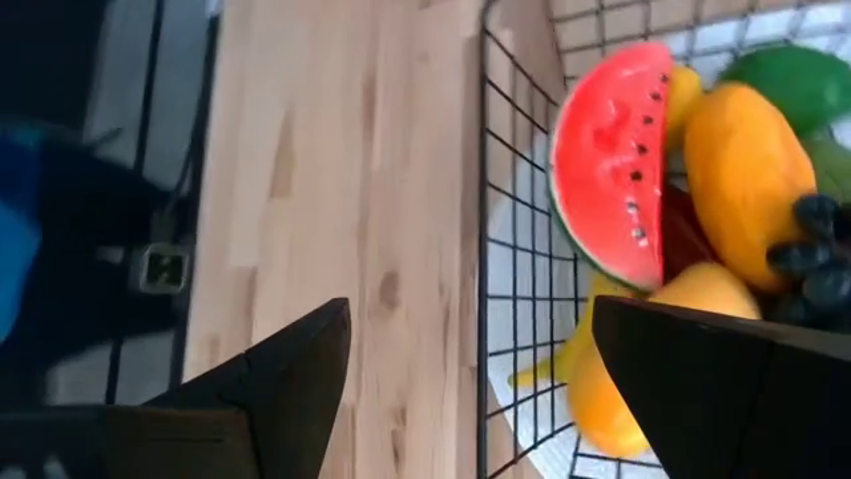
Q: How far the fingers are from the watermelon slice at (614, 160)?
A: Around 17.3 cm
